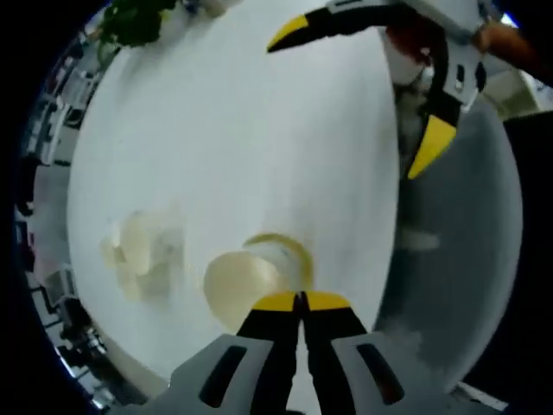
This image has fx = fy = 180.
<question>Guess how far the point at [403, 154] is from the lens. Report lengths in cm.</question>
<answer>23.0 cm</answer>
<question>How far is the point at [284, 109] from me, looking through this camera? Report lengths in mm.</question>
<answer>240 mm</answer>
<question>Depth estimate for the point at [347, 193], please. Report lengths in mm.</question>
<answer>235 mm</answer>
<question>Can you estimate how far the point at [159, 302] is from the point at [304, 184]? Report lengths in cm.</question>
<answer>35.5 cm</answer>
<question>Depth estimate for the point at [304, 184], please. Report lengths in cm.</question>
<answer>23.9 cm</answer>
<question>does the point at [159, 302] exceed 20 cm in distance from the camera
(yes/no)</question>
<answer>yes</answer>
